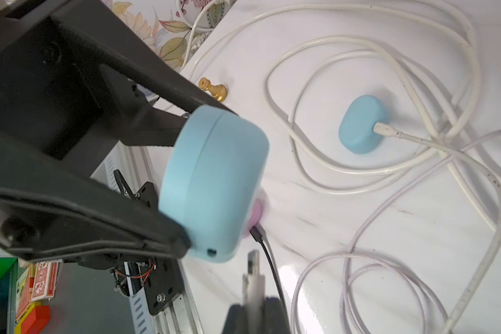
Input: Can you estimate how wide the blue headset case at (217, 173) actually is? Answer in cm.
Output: Around 2.5 cm across.
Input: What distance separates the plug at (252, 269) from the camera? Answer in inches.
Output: It's about 3.7 in away.
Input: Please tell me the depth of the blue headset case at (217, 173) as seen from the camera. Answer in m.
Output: 0.082 m or so.
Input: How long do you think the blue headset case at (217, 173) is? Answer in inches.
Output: I'd say 1.6 in.
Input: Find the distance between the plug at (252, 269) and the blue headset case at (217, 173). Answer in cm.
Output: Somewhere around 3.3 cm.
